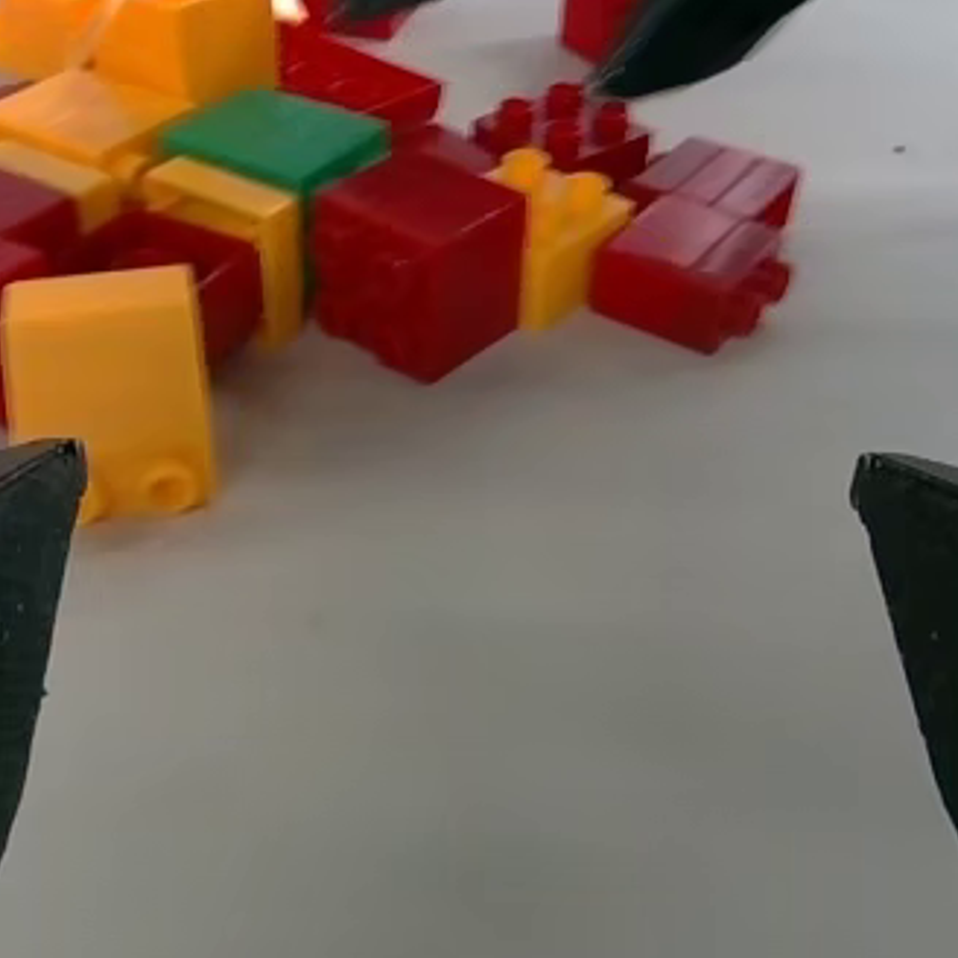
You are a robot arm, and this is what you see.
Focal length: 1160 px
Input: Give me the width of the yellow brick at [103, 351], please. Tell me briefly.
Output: It's about 32 mm across.
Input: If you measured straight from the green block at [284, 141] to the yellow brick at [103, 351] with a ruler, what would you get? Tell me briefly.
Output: Roughly 77 mm in a straight line.
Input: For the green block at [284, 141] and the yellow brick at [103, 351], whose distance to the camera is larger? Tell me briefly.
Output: It's the green block.
